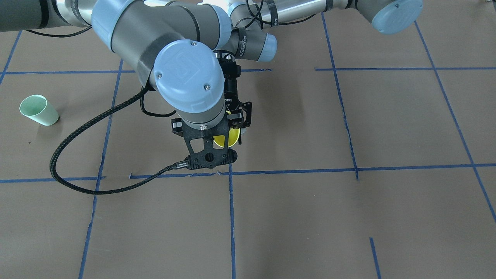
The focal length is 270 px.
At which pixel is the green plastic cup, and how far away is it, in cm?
(36, 107), 85.5 cm
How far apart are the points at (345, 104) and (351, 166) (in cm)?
23.6
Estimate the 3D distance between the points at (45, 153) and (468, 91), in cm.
149.6
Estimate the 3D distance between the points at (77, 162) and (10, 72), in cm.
46.4
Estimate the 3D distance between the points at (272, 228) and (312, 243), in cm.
11.9
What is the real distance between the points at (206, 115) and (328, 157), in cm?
61.0
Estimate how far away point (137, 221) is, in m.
0.765
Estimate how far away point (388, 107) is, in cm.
96.4
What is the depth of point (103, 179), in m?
0.812
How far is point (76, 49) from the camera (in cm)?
100.9
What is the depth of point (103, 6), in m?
0.325
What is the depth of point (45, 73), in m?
0.957
